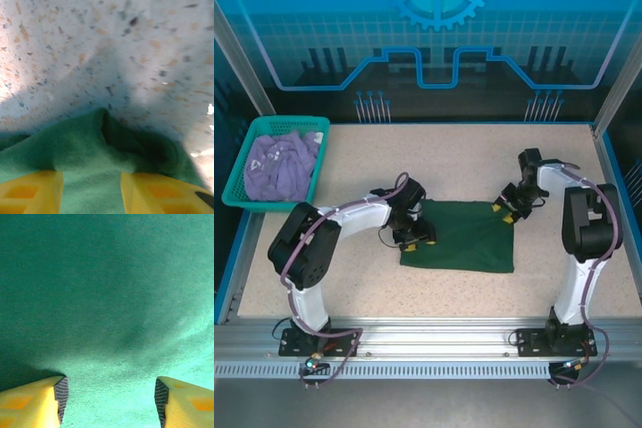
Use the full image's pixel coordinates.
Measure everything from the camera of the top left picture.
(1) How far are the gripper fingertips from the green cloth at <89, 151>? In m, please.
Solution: 0.018 metres
